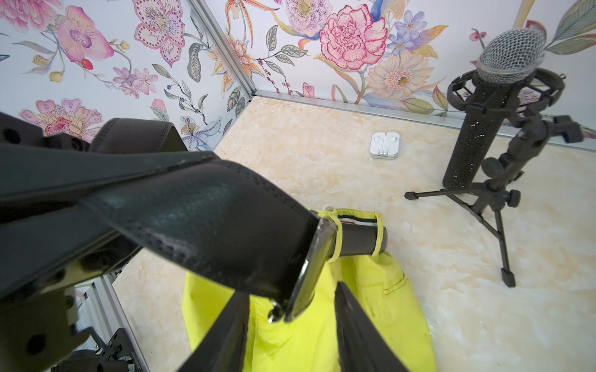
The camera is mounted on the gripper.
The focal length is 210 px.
Operator: Would the microphone be left of centre in a horizontally flipped copy of this image?
Robot: yes
Operator: Should a rope on the microphone be pulled rightwards to centre it in the frame?
Robot: no
